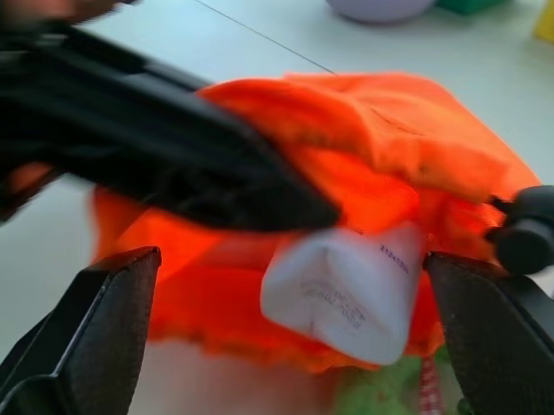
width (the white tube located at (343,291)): 40 mm
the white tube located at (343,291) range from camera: 98 mm
